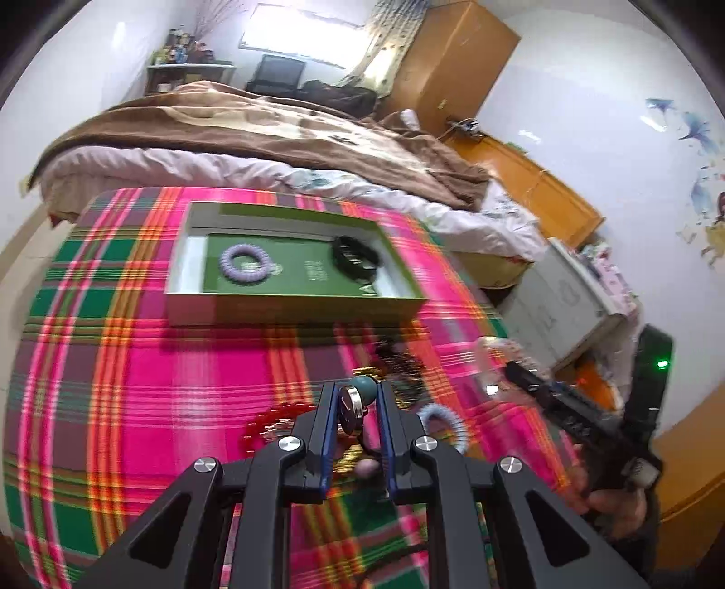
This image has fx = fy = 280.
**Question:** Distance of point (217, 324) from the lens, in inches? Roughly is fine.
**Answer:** 8 in

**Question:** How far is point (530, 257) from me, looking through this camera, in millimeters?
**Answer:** 1002 mm

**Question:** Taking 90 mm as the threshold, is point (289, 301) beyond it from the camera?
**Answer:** yes

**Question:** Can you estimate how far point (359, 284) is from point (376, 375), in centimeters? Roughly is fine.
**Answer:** 12 cm

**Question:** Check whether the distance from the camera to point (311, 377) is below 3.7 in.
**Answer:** no

